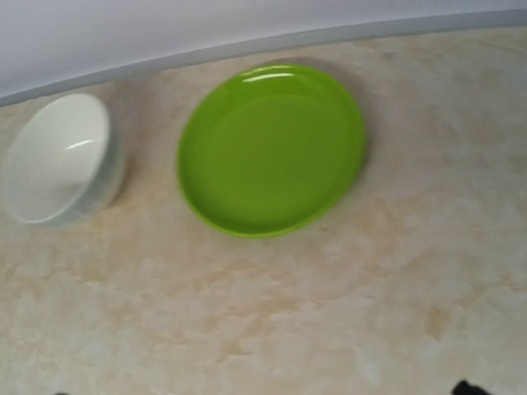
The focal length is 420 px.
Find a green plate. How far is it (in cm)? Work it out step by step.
Position in the image: (272, 151)
Endpoints: (185, 197), (354, 103)
Apparent size = √((354 - 185)² + (197 - 103)²) = 193 px
Actual size ≈ 14.8 cm
Depth = focal length · actual size / apparent size = 420 · 14.8 / 193 = 32.2 cm
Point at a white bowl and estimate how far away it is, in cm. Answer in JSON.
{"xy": [64, 160], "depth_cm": 37.4}
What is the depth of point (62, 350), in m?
0.326
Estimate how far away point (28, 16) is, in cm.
38.7
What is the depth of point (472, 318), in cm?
24.3
